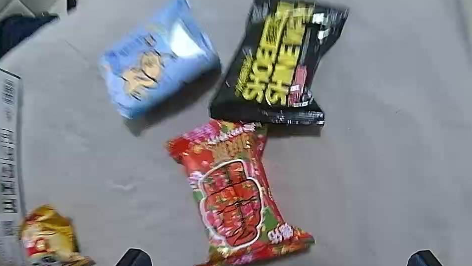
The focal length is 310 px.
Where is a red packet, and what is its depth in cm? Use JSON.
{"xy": [238, 194], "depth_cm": 20.9}
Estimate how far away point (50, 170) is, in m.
0.259
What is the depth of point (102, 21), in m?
0.266
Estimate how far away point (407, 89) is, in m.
0.222
